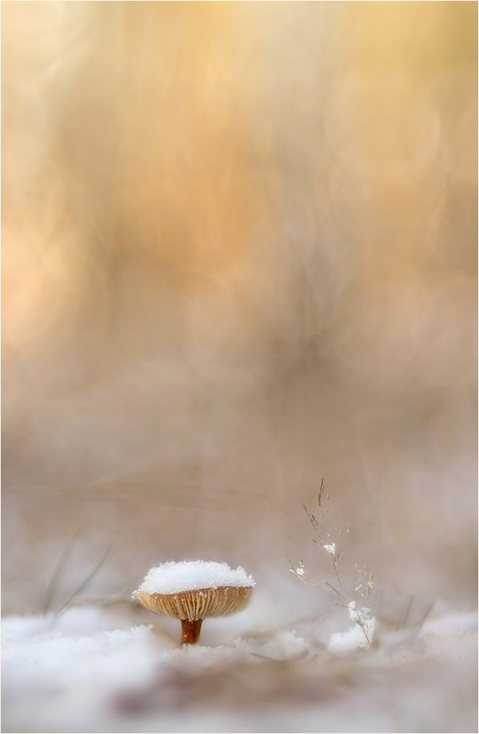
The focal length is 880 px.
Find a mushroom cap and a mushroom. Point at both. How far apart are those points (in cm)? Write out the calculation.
Mushroom cap: pixel (198, 601), depth ≈ 28.3 cm
Mushroom: pixel (195, 593), depth ≈ 28.0 cm
Difference across the image ≈ 0.4 cm
Depth difference = 28.3 - 28.0 = 0.3 cm
Distance = sqrt(difference across the image^2 + depth difference^2) = sqrt(0.4^2 + 0.3^2) = 0.5 cm
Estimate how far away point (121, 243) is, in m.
0.35
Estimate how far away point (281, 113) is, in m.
0.36
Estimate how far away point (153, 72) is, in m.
0.36
